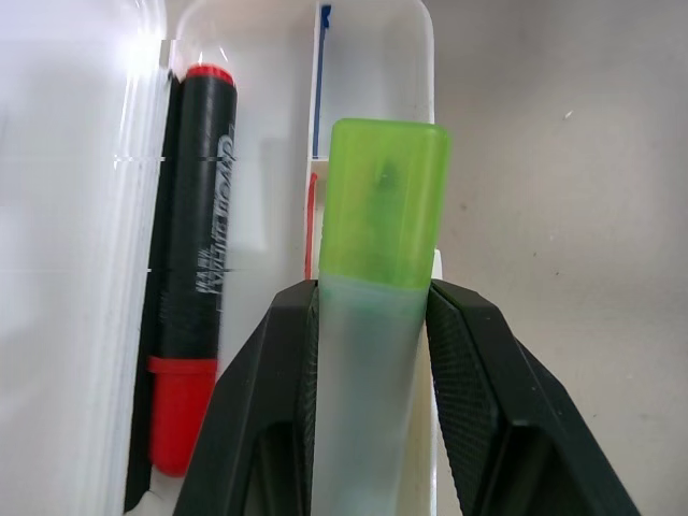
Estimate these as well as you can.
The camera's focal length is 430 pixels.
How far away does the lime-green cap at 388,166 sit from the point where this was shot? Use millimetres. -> About 90 millimetres.
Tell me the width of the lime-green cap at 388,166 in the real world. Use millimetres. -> About 26 millimetres.
